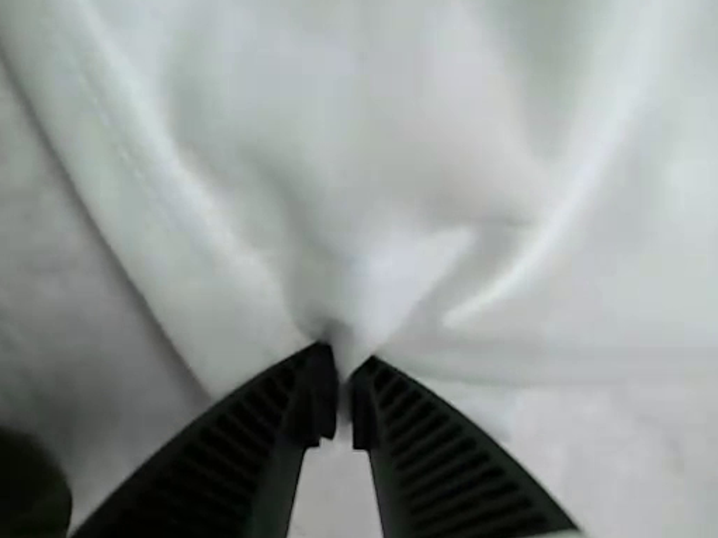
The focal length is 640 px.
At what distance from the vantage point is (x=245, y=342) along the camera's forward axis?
134mm

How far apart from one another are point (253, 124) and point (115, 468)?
75 millimetres

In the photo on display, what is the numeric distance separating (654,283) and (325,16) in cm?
7.6

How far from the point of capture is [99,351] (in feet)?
0.390

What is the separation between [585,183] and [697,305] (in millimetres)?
33

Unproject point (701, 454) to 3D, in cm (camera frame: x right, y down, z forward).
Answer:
(6.6, 3.6, 12.4)

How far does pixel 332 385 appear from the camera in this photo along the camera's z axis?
13.4 centimetres

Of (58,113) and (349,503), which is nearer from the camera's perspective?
(58,113)

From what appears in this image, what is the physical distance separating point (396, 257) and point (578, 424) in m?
0.048

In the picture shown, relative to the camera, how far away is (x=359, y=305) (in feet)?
0.434

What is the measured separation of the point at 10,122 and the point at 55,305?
33 millimetres

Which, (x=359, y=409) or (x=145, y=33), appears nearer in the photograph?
(x=145, y=33)

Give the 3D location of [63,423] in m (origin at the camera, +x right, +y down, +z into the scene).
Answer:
(-0.057, 0.030, 0.124)

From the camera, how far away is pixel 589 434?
0.126 meters

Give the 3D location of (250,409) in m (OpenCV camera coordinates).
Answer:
(-0.020, 0.025, 0.115)

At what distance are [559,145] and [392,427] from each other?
5.6 cm

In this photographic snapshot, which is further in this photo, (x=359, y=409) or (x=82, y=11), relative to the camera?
(x=359, y=409)

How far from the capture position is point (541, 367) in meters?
0.118

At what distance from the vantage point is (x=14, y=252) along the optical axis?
0.113 metres

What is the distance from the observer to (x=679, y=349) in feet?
0.393

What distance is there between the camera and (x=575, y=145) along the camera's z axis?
0.113 metres
